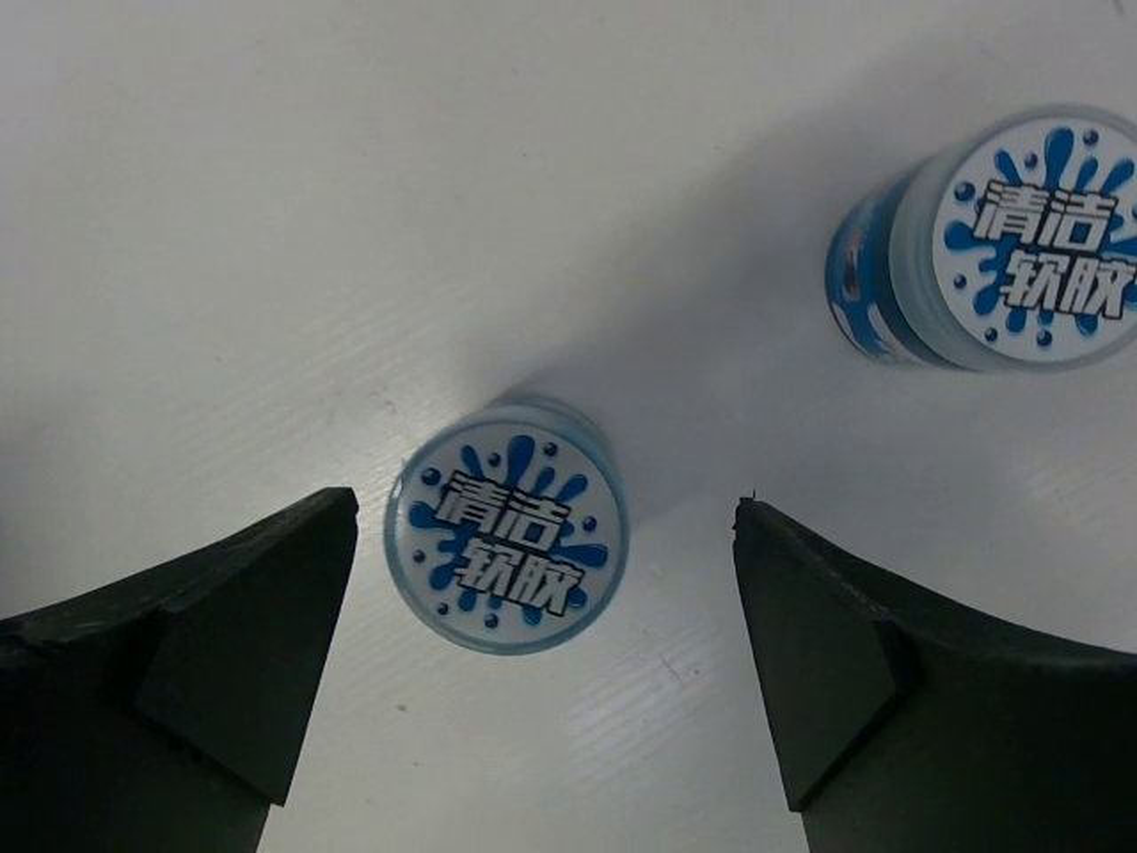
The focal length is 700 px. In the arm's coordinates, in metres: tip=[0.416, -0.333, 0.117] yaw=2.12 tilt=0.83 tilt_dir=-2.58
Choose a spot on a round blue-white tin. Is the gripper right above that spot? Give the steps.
Round blue-white tin: pixel (507, 514)
Spot straight below the gripper: (546, 493)
Gap right in the picture ≈ -0.010 m
Gap up in the picture ≈ -0.005 m
Picture right, in the arm's axes = (cos(yaw), sin(yaw)) = (cos(2.12), sin(2.12)) = (-0.522, 0.853)
Picture up, in the arm's axes = (-sin(yaw), cos(yaw)) = (-0.853, -0.522)
Move = gap right × picture right + gap up × picture up = -0.010 × (-0.522, 0.853) + (-0.005) × (-0.853, -0.522) = (0.009, -0.006) m
New position = tip + move = (0.416, -0.333) + (0.009, -0.006) = (0.425, -0.339) m
Length of the move = √(0.009² + (-0.006)²) = 0.011 m
Lined up (within 0.02 m)? 0.011 < 0.02, so yes
